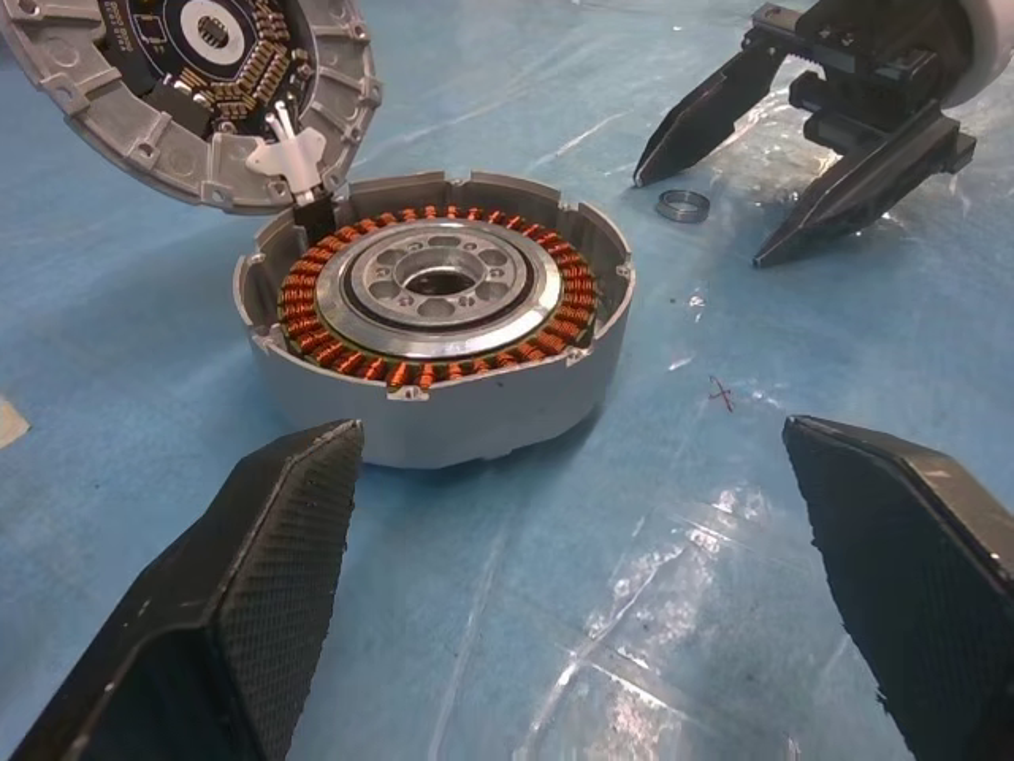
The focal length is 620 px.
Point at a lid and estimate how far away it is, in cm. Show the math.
Location: (233, 103)
Edges: (60, 107), (376, 107)
Apparent size = 376 − 60 = 316 px
True size ≈ 8.2 cm
Depth = focal length × true size / apparent size = 620 × 8.2 / 316 = 16.1 cm
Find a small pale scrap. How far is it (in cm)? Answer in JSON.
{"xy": [11, 424], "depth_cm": 15.5}
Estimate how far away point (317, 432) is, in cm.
9.0
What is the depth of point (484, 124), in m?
0.31
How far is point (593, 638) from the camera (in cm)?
11.9
